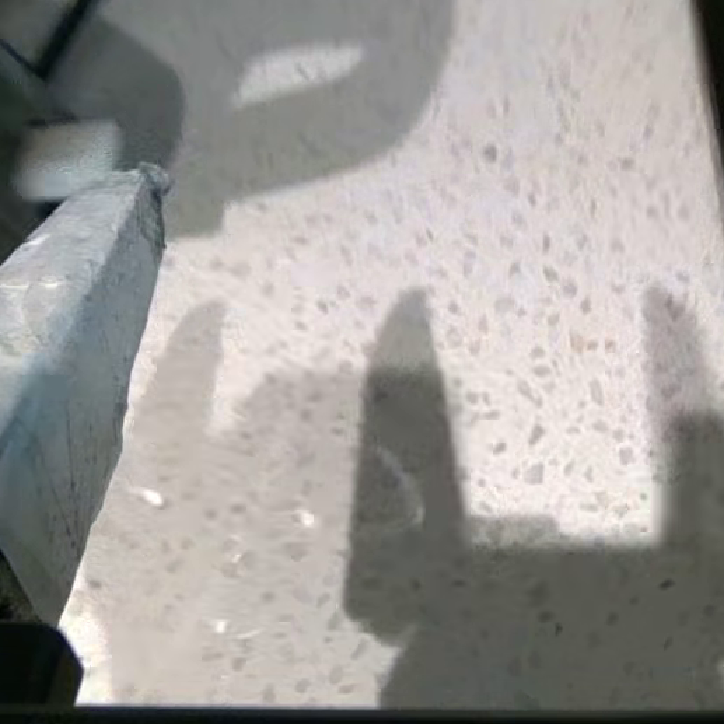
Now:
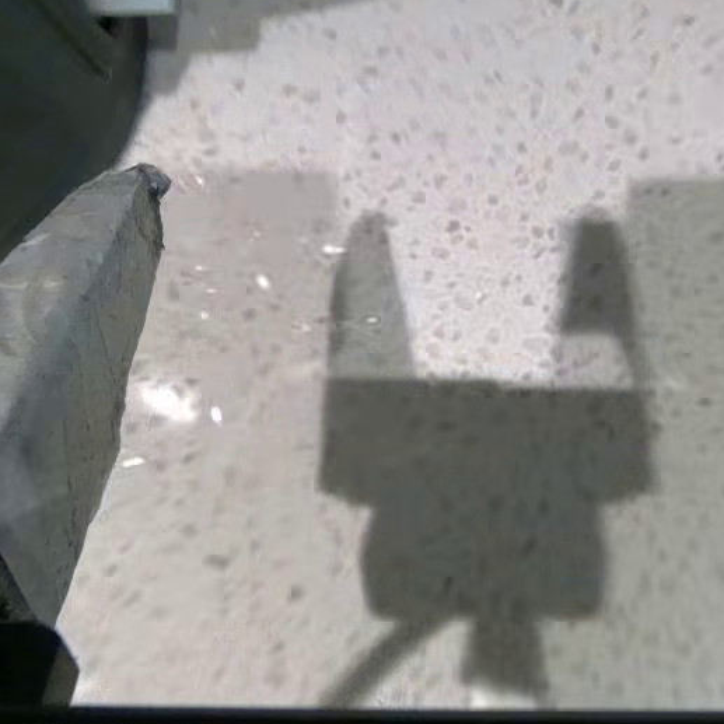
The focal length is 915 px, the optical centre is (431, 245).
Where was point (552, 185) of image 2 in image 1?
[487, 346]
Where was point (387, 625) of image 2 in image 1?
out of view
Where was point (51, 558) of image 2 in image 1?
on the gripper
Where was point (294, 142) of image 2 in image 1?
[220, 317]
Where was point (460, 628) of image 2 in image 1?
out of view
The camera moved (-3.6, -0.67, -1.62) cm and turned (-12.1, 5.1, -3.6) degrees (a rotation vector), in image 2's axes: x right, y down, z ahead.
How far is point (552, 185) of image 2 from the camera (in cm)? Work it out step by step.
In image 1: (487, 346)
Lens distortion: small
With the camera's turn undone = (487, 346) rotated by (12.1, -5.1, 3.6) degrees = (405, 153)
Disparity in x = 405 - 552 = -147 px
Pixels from centre = 405 - 431 = -26 px
Depth = (focal length * move right - pixels from centre * move ahead) / disparity = (915 * (-3.6) - (-26) * (-1.62)) / (-147) = (-3294 - 42.12) / (-147) = -3336.12 / (-147) = 22.7 cm
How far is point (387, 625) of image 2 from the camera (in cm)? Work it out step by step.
In image 1: out of view, so can't triangulate
Depth: about 19.7 cm
